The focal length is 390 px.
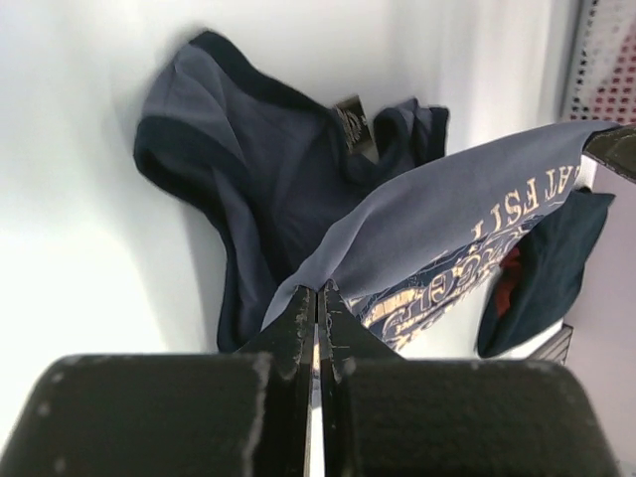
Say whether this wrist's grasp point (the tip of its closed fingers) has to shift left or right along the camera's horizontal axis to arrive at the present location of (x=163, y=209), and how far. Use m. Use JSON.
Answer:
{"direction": "left", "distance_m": 0.086}

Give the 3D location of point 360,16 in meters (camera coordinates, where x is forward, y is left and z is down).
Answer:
(0.269, -0.028, -0.154)

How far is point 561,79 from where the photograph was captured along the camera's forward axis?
477 mm

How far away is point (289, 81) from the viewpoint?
249 mm

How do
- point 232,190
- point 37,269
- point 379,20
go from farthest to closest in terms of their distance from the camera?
point 379,20
point 232,190
point 37,269

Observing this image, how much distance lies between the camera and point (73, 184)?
0.617ft

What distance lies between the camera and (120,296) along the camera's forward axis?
21.7 centimetres

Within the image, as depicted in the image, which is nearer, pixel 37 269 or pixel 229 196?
pixel 37 269

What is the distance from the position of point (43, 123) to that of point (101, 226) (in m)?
0.054

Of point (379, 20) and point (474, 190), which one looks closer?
point (474, 190)

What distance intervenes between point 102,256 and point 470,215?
0.191 m

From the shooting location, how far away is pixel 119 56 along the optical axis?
0.187 m

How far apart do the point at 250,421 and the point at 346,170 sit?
0.263m

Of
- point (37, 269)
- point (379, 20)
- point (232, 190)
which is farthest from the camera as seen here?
point (379, 20)

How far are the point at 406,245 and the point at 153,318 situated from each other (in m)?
0.159

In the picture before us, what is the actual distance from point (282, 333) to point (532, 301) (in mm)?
514

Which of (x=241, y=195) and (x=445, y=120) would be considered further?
(x=445, y=120)

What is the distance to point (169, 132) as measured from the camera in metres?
0.201

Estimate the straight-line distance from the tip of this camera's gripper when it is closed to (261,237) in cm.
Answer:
11.2

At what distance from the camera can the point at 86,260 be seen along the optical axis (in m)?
0.201

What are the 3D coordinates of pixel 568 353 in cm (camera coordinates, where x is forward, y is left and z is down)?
(80.6, -52.5, 24.4)

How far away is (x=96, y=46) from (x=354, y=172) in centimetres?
17.6

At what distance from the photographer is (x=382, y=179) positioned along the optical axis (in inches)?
12.14

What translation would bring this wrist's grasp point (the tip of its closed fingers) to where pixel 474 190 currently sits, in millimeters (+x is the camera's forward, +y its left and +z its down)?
(41, -78, -41)

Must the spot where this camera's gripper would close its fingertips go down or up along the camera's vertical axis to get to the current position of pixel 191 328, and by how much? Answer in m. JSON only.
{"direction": "down", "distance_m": 0.041}

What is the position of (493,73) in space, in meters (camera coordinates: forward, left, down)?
(0.386, -0.174, -0.165)

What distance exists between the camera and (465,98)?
0.368 metres
